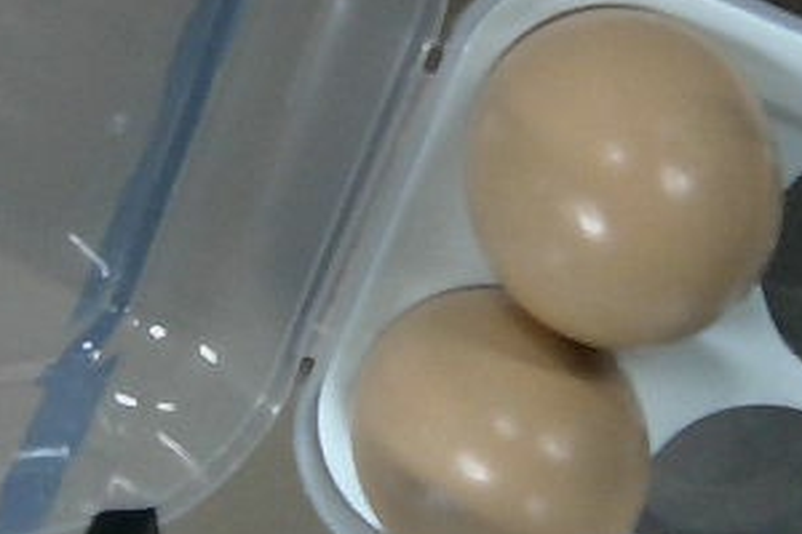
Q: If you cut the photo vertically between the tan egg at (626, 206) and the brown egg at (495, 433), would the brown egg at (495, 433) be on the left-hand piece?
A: Yes.
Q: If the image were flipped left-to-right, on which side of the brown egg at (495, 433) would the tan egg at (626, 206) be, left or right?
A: Left.
